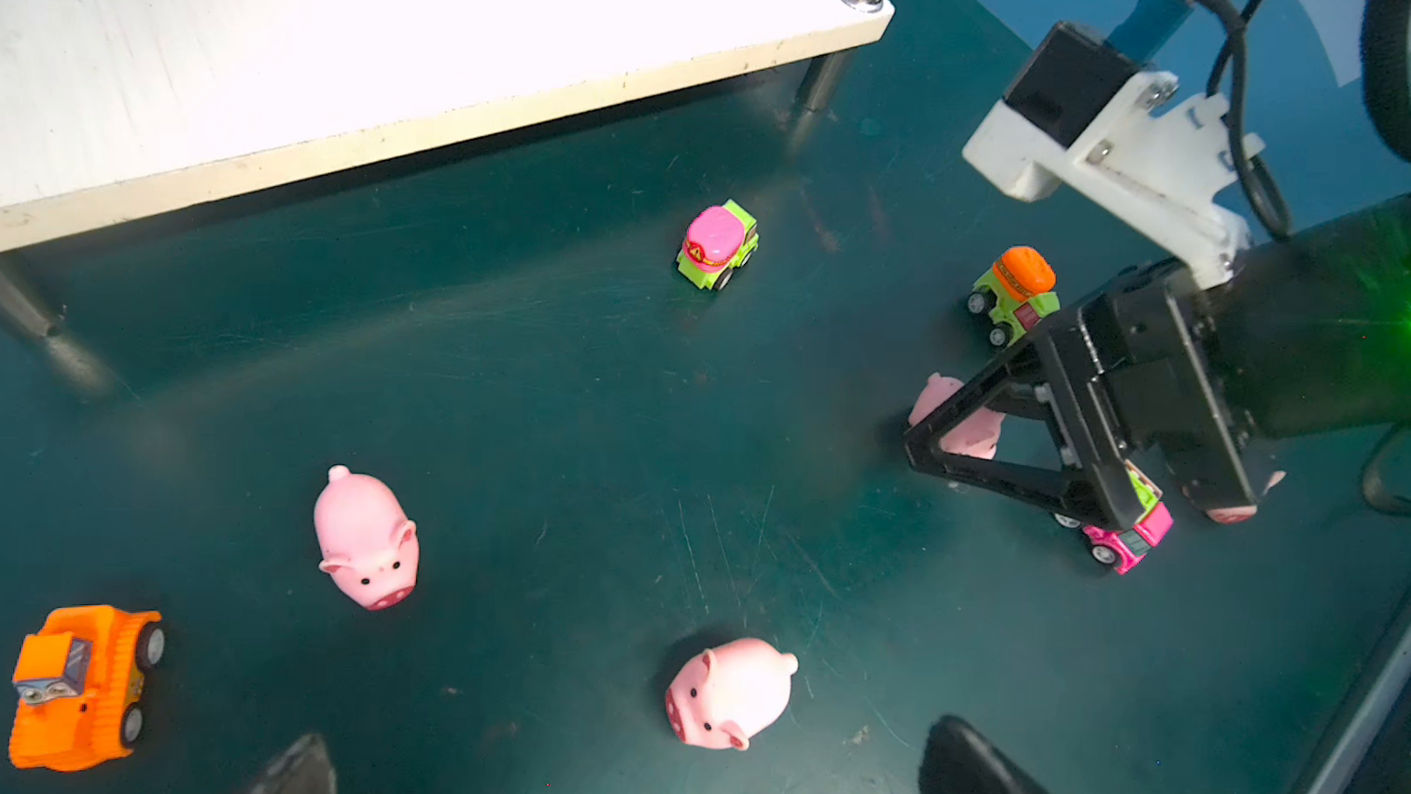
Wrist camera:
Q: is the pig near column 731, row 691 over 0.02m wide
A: yes
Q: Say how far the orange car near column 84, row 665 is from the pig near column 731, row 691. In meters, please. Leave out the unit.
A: 0.206
